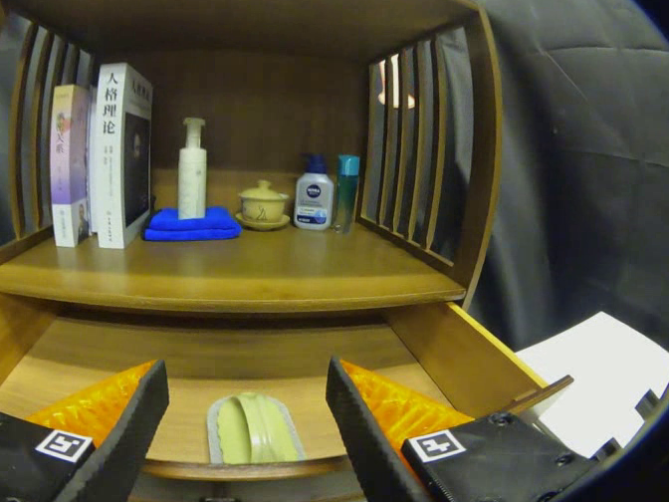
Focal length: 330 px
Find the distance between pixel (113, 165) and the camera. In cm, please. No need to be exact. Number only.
30
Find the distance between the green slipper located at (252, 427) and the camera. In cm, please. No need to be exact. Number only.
22
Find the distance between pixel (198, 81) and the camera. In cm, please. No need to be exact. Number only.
47
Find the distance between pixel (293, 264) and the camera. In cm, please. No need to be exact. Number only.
37
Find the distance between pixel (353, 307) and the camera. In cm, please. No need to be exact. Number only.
30
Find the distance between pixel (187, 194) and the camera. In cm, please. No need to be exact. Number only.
44
